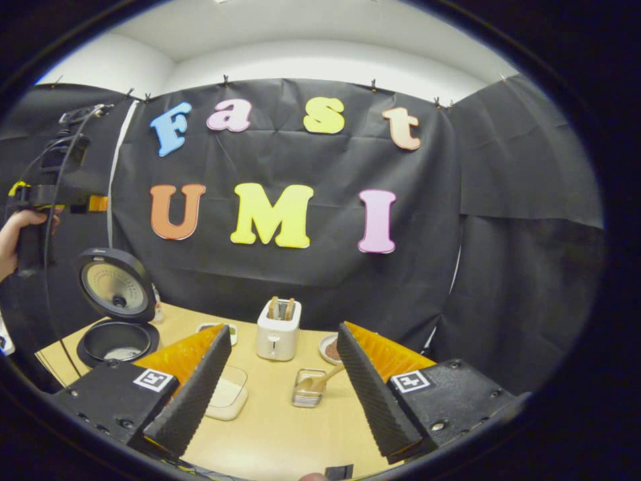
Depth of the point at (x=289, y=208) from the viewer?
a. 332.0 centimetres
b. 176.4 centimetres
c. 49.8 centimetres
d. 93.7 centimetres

d

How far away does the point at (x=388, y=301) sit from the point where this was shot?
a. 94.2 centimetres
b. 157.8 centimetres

a

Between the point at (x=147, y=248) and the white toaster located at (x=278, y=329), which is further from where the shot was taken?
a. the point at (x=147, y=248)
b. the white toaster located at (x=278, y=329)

a

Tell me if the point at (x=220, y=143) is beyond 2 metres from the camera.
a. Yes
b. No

b

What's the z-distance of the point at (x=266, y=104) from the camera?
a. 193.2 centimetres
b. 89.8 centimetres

b

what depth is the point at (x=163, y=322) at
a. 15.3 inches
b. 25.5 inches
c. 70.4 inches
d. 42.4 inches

b

